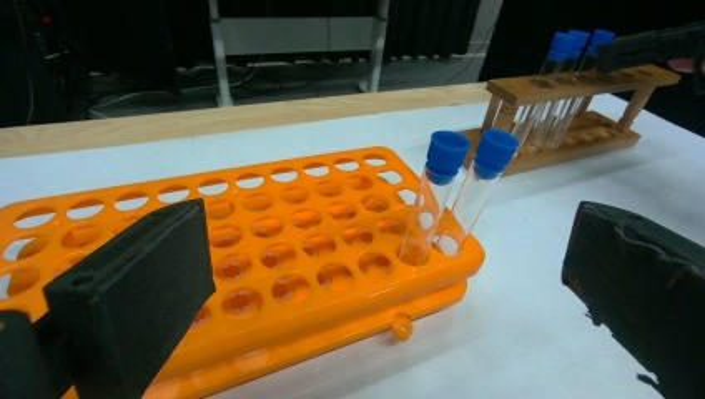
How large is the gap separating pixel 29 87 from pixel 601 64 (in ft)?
4.772

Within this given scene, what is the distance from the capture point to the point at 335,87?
198.4 cm

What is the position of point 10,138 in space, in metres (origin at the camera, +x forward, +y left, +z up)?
(0.354, 0.338, 0.061)

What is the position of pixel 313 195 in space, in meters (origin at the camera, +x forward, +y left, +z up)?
(0.226, 0.024, 0.003)

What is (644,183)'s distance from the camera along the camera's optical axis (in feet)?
1.198

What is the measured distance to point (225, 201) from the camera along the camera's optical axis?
0.215m

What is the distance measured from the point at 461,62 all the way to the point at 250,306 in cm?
272.4

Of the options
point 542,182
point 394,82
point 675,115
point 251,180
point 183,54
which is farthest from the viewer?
point 394,82

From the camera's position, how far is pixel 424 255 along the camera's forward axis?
0.618ft

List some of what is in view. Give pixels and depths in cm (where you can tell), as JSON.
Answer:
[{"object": "orange rack", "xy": [250, 241], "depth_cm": 19.1}, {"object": "wooden rack", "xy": [574, 100]}]

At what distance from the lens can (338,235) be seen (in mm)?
200

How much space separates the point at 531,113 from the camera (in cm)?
33.0

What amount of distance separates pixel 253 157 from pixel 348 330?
205 millimetres

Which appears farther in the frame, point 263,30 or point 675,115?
point 263,30

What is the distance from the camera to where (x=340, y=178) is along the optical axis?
242mm

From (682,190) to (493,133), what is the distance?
33.8cm

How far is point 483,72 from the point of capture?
4.977ft

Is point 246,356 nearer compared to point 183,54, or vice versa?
point 246,356
